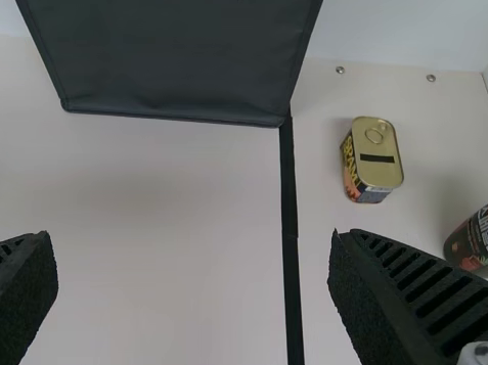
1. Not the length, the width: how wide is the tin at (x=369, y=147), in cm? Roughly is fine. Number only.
6
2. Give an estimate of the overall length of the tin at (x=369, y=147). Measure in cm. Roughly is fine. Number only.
11
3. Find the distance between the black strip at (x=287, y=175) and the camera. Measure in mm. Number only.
511
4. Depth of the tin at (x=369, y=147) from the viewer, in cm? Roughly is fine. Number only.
48
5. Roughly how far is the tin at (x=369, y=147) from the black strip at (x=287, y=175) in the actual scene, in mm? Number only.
103
